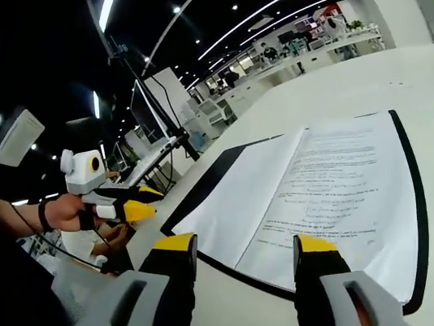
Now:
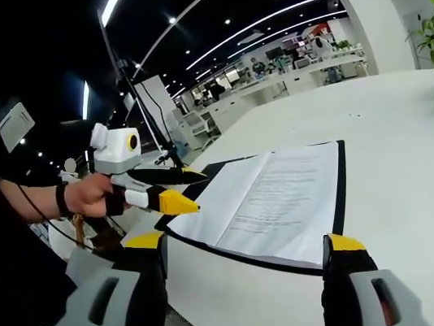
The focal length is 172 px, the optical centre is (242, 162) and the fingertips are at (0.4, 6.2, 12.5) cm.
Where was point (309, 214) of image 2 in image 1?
[384, 217]
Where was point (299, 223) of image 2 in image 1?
[370, 232]
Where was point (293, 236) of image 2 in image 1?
[368, 257]
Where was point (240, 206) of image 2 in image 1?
[270, 204]
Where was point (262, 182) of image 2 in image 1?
[298, 168]
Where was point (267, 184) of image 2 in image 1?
[308, 171]
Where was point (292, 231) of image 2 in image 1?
[363, 248]
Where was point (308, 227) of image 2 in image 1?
[387, 239]
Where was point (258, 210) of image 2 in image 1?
[298, 211]
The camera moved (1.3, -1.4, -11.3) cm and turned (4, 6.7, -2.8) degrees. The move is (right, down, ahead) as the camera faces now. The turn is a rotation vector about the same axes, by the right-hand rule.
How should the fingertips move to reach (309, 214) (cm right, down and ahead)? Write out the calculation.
In image 1: (384, 217)
Lens distortion: too large to triangulate
Depth ≈ 24.0 cm
Right of the camera ≈ 10.3 cm
Down from the camera ≈ 7.8 cm
Offset = (right, down, depth) − fingertips = (10.3, 7.8, 24.0) − (0.4, 6.2, 12.5) = (9.9, 1.6, 11.5) cm
Between the fingers? no
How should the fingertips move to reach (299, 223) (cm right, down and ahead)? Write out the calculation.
In image 1: (370, 232)
Lens distortion: too large to triangulate
Depth ≈ 23.6 cm
Right of the camera ≈ 8.6 cm
Down from the camera ≈ 9.0 cm
Offset = (right, down, depth) − fingertips = (8.6, 9.0, 23.6) − (0.4, 6.2, 12.5) = (8.2, 2.8, 11.1) cm
Between the fingers? no
